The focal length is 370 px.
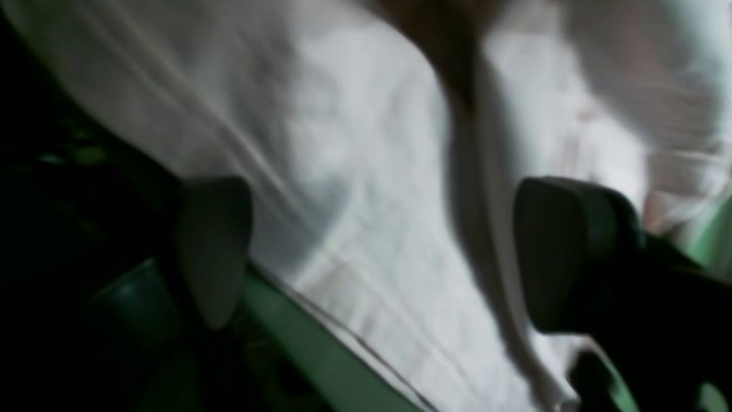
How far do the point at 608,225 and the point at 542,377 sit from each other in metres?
0.314

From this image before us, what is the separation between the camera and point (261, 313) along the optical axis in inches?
6.22

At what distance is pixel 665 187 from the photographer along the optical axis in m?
0.320

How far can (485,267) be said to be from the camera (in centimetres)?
22.5

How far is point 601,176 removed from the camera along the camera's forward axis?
0.897ft

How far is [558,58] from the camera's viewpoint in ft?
0.549

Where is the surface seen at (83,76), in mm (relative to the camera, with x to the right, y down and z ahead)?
(-67, -31, 92)

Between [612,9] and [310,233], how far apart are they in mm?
165

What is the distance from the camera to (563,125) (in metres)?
0.203

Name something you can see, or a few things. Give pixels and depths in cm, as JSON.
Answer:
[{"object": "blurred t-shirt", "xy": [367, 144], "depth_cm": 13.7}]

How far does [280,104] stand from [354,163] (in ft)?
0.123

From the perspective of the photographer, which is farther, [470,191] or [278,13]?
[470,191]

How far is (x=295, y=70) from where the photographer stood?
0.106 meters

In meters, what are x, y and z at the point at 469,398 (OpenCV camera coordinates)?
(0.076, 0.141, 0.261)

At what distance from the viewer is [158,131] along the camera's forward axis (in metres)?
0.105

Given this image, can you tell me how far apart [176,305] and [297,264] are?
0.080m

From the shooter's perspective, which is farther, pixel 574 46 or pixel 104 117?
pixel 574 46

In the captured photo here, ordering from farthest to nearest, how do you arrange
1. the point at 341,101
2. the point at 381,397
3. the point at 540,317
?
the point at 381,397
the point at 341,101
the point at 540,317
